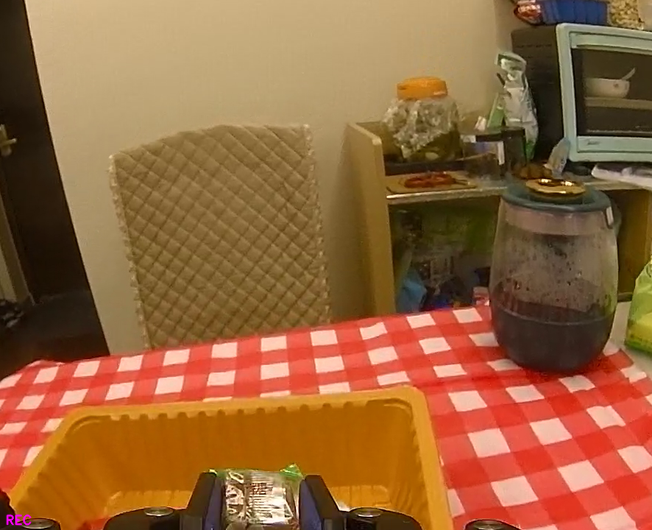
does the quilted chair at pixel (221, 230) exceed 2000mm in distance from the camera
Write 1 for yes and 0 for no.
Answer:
0
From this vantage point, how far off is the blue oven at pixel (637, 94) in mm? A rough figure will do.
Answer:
About 1066mm.
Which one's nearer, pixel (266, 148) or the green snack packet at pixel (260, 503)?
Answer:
The green snack packet at pixel (260, 503).
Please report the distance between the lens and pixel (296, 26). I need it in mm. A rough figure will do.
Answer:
About 1257mm.
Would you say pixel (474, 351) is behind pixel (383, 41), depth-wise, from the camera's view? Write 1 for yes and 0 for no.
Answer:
0
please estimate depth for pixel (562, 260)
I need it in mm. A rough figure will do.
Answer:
About 450mm.
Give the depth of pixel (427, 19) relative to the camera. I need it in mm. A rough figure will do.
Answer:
About 1267mm.
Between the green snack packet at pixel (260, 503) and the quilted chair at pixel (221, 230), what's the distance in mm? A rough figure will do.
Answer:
About 1063mm.
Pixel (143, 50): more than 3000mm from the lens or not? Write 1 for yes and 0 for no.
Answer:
0
